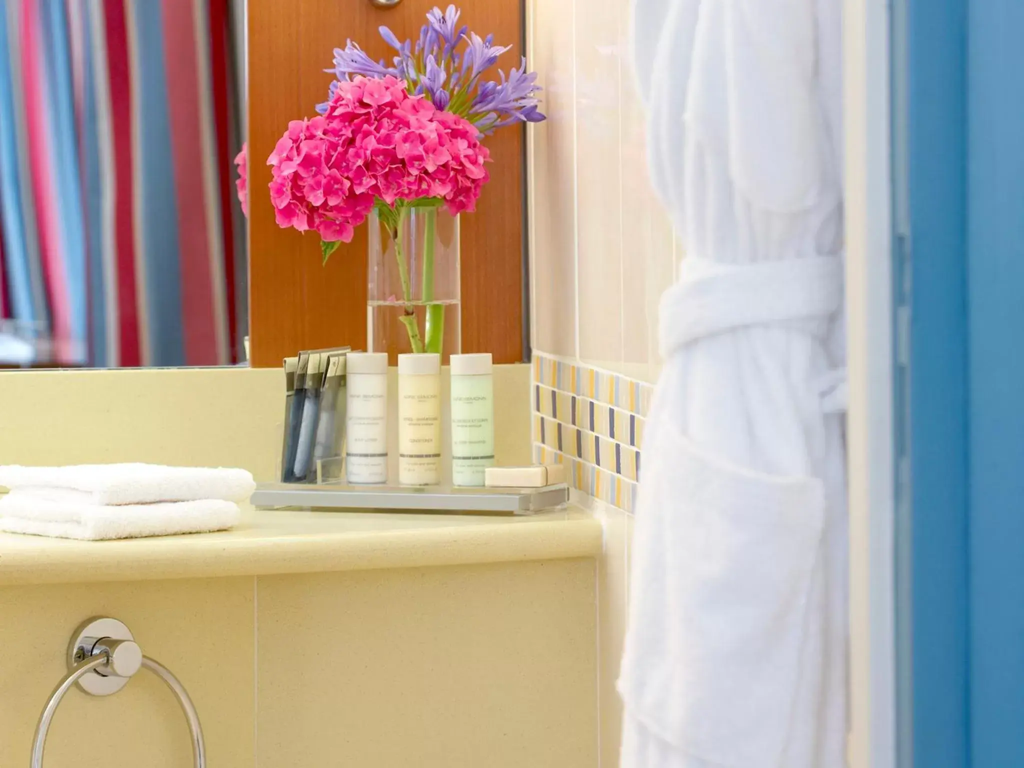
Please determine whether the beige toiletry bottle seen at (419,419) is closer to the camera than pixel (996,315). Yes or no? No
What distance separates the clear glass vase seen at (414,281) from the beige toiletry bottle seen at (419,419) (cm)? 14 cm
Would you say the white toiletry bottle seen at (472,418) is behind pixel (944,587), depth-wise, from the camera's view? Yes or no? Yes
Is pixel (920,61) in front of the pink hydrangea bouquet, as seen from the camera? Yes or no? Yes
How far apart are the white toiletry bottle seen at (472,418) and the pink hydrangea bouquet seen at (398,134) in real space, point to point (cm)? 27 cm
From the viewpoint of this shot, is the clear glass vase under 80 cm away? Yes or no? No
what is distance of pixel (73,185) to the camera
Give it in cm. 170 cm
